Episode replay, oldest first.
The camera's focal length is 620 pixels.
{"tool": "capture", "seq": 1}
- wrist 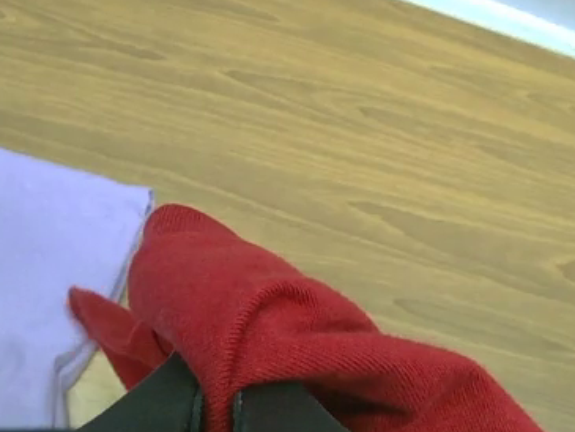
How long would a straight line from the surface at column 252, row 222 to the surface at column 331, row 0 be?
23.4 centimetres
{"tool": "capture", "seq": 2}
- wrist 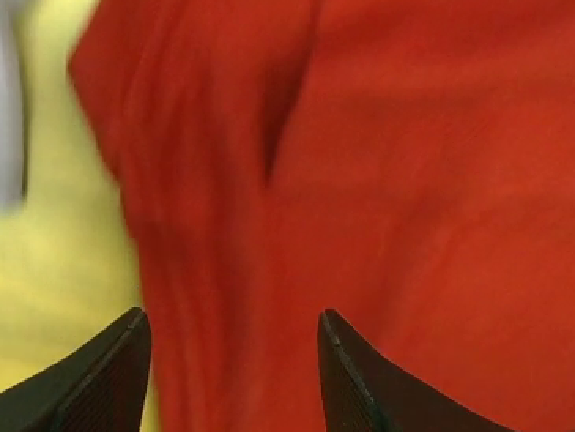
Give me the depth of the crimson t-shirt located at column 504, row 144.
19.6 centimetres
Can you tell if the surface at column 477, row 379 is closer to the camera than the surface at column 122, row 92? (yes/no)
no
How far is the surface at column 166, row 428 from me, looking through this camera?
20.7 centimetres
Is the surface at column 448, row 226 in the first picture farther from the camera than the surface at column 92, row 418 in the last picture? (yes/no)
yes
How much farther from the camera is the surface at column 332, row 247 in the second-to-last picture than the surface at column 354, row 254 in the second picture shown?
27.3 centimetres
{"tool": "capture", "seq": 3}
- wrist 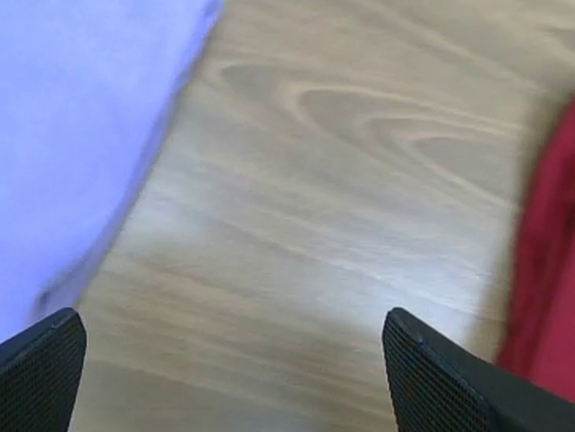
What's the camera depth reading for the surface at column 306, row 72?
27.5 centimetres
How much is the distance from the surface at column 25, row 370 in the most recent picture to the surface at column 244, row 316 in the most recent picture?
15.6 centimetres
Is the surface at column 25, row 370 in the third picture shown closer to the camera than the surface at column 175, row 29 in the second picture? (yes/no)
yes
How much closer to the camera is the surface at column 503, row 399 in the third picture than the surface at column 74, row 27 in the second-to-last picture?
8.6 centimetres
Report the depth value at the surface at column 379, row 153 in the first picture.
52.0 centimetres
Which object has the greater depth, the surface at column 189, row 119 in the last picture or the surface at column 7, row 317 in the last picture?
the surface at column 189, row 119 in the last picture
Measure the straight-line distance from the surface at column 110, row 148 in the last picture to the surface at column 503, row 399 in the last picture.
17.8 centimetres
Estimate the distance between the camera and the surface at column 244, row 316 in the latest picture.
26.2 centimetres
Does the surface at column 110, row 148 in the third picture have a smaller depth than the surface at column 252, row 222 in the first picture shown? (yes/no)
yes
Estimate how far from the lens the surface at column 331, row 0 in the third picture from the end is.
57.2 centimetres
